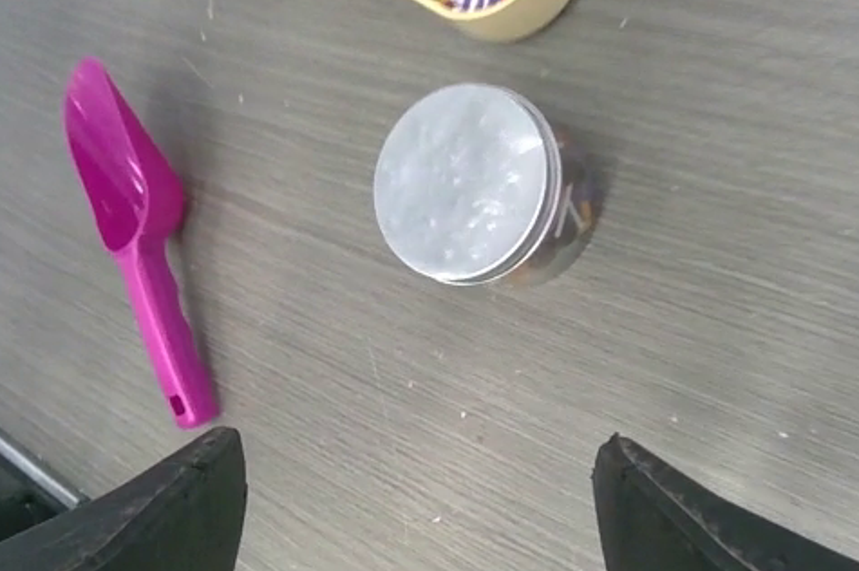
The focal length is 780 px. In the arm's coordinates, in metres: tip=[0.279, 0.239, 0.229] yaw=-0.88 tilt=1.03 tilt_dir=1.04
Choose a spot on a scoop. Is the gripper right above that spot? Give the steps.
Scoop: at (131, 183)
Where the gripper would land: (677, 421)
Offset right in the image: about -0.321 m
Offset up in the image: about 0.144 m
Image right, in the arm's axes = (cos(yaw), sin(yaw)) = (cos(-0.88), sin(-0.88)) = (0.637, -0.771)
Image up, in the arm's axes = (-sin(yaw), cos(yaw)) = (0.771, 0.637)
Move = offset right * image right + offset up * image up = -0.321 * (0.637, -0.771) + 0.144 * (0.771, 0.637) = (-0.093, 0.339) m
Goal = tip + move = (0.279, 0.239) + (-0.093, 0.339) = (0.186, 0.578) m
Length of the move = sqrt((-0.093)^2 + 0.339^2) = 0.352 m
Lined up (within 0.02 m)? 0.352 >= 0.02, so no
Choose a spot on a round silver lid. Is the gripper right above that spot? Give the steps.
Round silver lid: at (462, 172)
Where the gripper would land: (677, 421)
Offset right in the image: about -0.070 m
Offset up in the image: about 0.104 m
Image right, in the arm's axes = (cos(yaw), sin(yaw)) = (cos(-0.88), sin(-0.88)) = (0.637, -0.771)
Image up, in the arm's axes = (-sin(yaw), cos(yaw)) = (0.771, 0.637)
Move = offset right * image right + offset up * image up = -0.070 * (0.637, -0.771) + 0.104 * (0.771, 0.637) = (0.036, 0.120) m
Goal = tip + move = (0.279, 0.239) + (0.036, 0.120) = (0.315, 0.359) m
Length of the move = sqrt(0.036^2 + 0.120^2) = 0.125 m
Lined up (within 0.02 m)? 0.125 >= 0.02, so no
